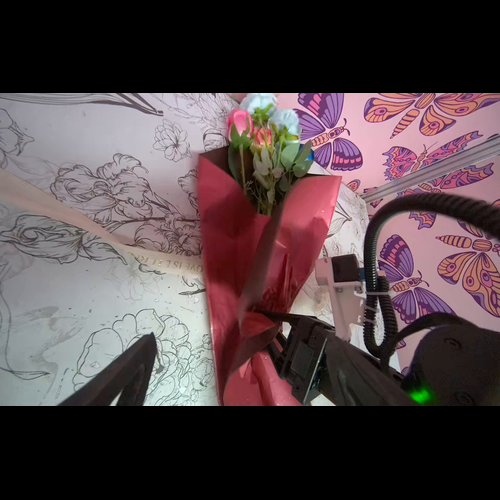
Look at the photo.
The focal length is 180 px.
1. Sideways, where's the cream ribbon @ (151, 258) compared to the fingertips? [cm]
10.4 cm left
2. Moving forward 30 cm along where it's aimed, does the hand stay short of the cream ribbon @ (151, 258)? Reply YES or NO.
NO
